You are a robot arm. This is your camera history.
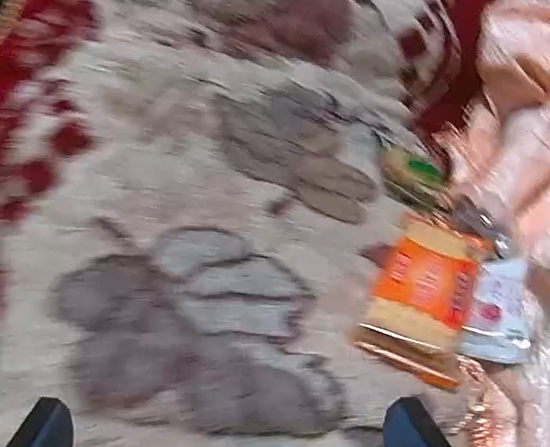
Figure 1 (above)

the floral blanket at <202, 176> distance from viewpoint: 28.1cm
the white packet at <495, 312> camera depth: 27.4cm
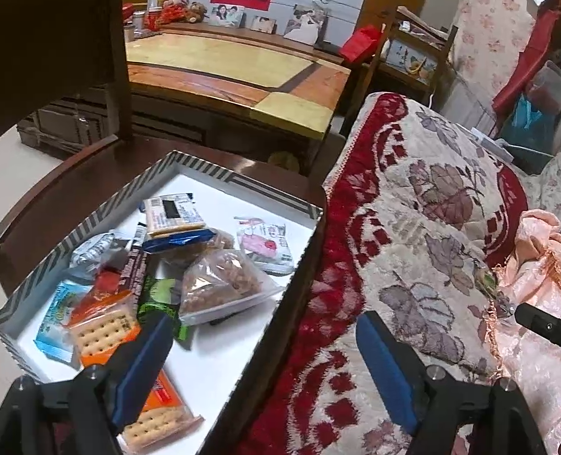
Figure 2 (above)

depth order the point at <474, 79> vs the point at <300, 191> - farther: the point at <474, 79>
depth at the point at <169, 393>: 16.9cm
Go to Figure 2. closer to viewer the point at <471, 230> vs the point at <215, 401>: the point at <215, 401>
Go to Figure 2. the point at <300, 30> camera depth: 157.5cm
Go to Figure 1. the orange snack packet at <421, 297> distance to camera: 26.1cm
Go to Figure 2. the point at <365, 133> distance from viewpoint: 54.9cm
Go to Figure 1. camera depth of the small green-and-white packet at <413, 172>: 35.2cm
